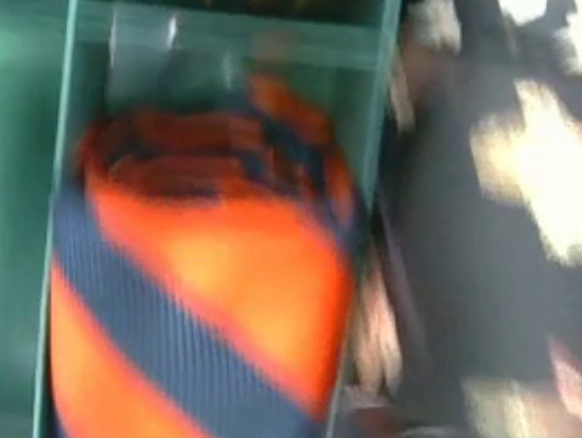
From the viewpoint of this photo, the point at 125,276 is 147 mm away.
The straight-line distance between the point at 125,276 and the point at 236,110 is 78 mm.
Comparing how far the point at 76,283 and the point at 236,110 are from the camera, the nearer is the point at 76,283.
